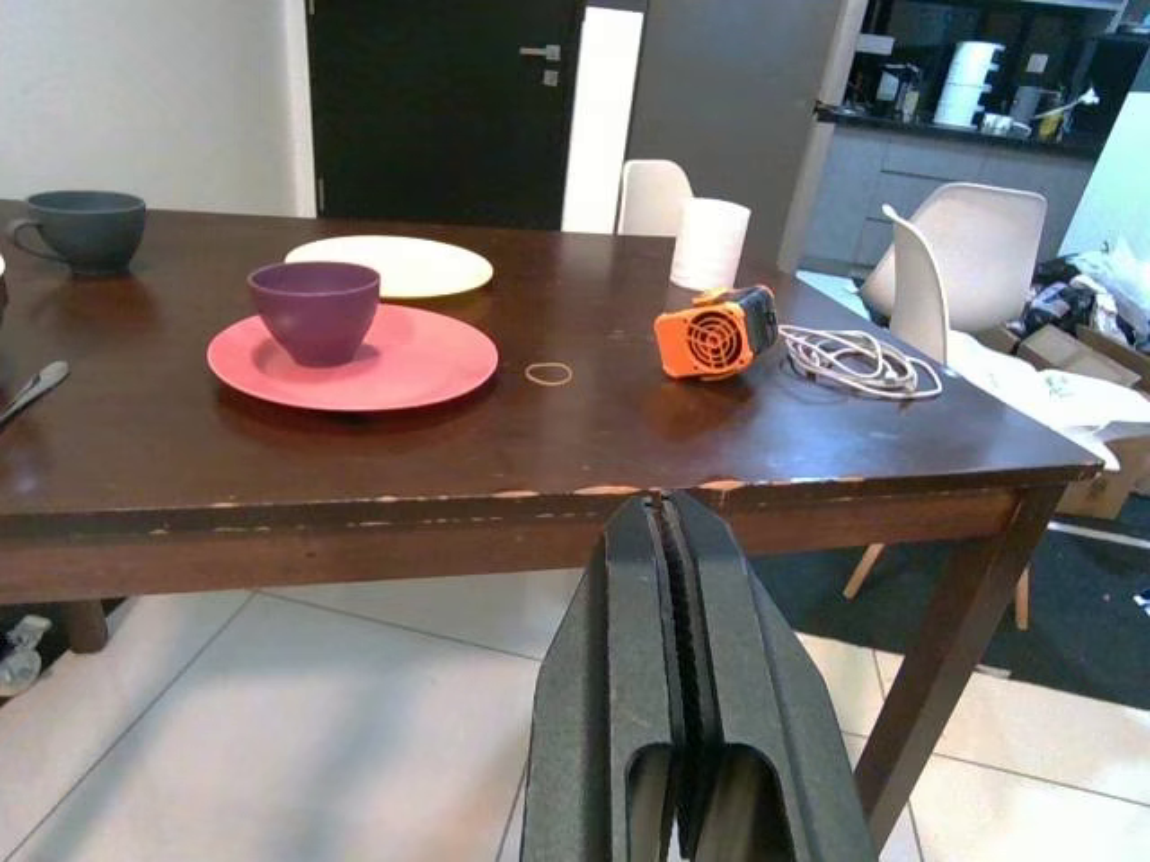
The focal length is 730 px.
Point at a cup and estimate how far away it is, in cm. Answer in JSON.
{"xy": [712, 228], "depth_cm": 84.8}
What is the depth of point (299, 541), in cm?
43.2
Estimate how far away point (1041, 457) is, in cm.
56.5
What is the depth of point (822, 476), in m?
0.50
